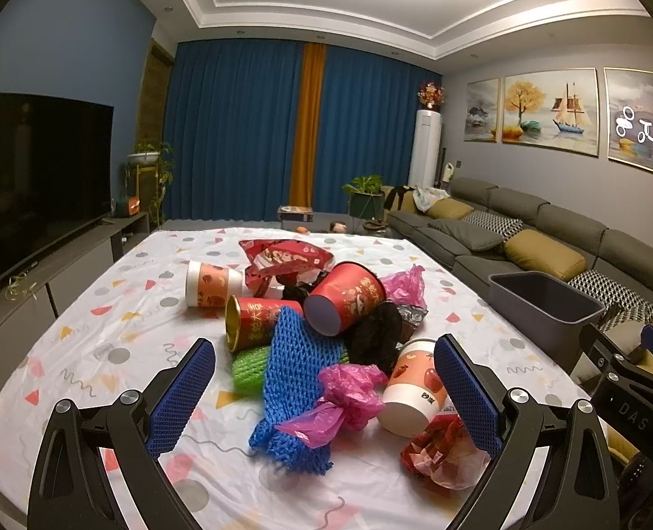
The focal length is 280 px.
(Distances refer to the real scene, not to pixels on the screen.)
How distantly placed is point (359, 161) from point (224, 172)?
67.47 inches

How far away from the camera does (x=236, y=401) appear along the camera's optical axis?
0.774ft

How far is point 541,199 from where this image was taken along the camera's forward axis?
1.725 meters

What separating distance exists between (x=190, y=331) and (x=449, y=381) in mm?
327

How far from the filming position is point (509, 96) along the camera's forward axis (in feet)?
6.455

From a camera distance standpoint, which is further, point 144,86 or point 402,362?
point 144,86

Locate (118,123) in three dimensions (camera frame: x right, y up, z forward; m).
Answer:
(-1.750, 1.192, 1.572)

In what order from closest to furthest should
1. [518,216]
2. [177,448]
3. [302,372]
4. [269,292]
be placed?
1. [177,448]
2. [302,372]
3. [269,292]
4. [518,216]

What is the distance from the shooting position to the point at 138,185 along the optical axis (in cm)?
188.0

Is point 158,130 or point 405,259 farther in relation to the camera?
point 158,130

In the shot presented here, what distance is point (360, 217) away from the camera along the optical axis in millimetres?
1558

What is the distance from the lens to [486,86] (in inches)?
88.62

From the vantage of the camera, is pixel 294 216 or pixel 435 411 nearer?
pixel 435 411

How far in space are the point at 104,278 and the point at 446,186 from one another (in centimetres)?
355.9

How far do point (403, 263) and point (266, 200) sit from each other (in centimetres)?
291.2

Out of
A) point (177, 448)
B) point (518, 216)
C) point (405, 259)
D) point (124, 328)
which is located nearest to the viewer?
point (177, 448)

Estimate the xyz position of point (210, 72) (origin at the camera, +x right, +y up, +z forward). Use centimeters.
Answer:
(-142.0, 237.8, 254.0)

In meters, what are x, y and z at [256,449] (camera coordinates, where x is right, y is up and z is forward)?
(-0.060, -0.157, 0.190)

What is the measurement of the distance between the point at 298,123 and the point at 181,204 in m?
1.777

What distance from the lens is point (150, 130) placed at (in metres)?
2.342

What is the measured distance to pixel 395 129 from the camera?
10.715ft

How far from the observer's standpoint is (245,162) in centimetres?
307.6

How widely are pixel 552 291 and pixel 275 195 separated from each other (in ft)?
10.435
